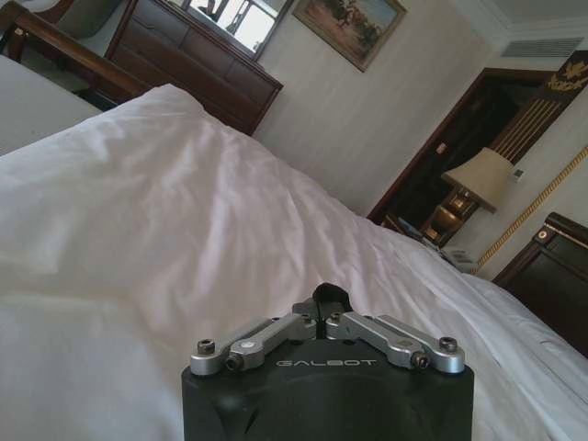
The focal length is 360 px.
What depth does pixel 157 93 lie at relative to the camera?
106.2 centimetres

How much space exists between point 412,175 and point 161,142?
10.617 feet

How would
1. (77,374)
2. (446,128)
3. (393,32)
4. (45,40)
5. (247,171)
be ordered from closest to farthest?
1. (77,374)
2. (247,171)
3. (45,40)
4. (393,32)
5. (446,128)

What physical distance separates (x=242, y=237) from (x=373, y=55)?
10.197 feet

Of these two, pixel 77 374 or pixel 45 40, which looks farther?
pixel 45 40

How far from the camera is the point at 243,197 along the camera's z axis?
76.2cm

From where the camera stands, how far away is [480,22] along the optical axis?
127.21 inches

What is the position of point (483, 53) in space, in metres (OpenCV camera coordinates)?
(1.748, -1.594, 3.348)

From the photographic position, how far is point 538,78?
107.84 inches

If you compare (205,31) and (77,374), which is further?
(205,31)

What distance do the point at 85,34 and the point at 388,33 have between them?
2.374 meters

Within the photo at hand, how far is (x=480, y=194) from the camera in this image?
7.570 ft

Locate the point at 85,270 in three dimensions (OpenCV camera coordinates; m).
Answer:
(-0.184, 0.040, 0.315)

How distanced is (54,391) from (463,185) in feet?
8.186

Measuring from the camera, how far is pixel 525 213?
7.513 feet

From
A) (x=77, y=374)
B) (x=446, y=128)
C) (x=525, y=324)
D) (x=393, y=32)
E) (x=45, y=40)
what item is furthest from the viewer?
(x=446, y=128)

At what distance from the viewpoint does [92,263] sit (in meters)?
0.328

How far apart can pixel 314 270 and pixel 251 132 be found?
2.363 meters

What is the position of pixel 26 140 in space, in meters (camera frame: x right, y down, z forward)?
(-0.579, -0.182, 0.771)

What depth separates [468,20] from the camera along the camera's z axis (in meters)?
3.206

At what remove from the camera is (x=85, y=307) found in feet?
0.922

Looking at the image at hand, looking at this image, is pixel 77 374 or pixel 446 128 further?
pixel 446 128

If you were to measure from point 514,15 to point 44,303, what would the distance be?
3987 millimetres
